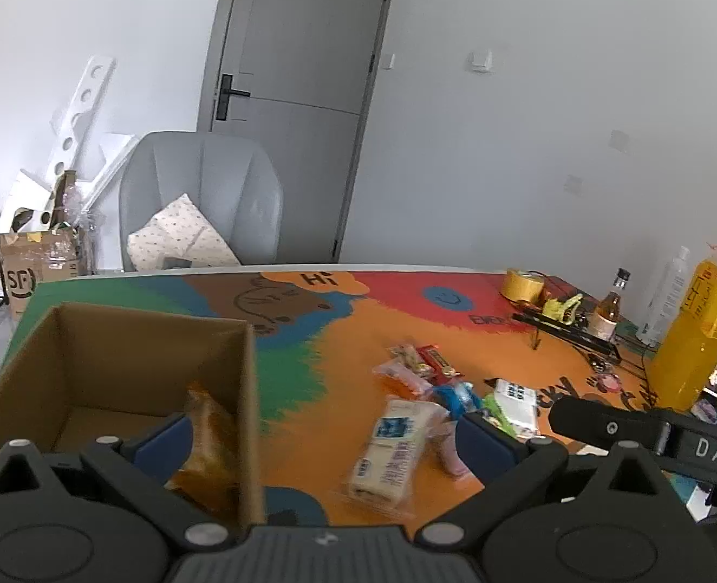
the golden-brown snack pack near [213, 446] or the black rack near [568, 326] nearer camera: golden-brown snack pack
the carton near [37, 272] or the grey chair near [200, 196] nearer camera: grey chair
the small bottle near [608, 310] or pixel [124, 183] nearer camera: small bottle near [608, 310]
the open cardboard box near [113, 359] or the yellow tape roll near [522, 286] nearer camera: open cardboard box
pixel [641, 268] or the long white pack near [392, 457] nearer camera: long white pack near [392, 457]
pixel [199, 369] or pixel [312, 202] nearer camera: pixel [199, 369]
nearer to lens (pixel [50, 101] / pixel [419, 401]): pixel [419, 401]
